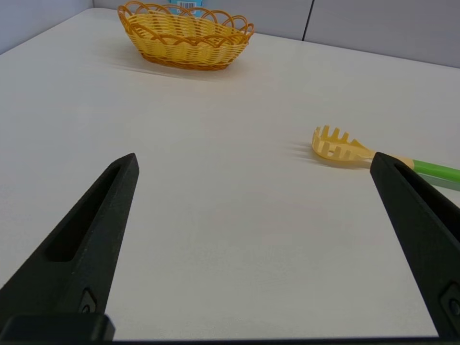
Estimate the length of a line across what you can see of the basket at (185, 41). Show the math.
Physical size ≈ 15.8 cm
Opposite edges: (125, 29), (247, 44)
Size in the image = sqrt((247 - 125)^2 + (44 - 29)^2) = 123 px
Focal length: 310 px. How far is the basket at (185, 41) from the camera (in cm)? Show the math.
Distance from the camera = focal length * physical size / size in the image = 310 * 15.8 / 123 = 39.8 cm
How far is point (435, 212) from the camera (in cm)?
8.9
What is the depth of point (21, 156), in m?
0.25
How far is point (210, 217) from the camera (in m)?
0.23
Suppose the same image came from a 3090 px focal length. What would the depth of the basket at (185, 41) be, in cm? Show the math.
Distance from the camera = focal length * physical size / size in the image = 3090 * 15.8 / 123 = 396.9 cm
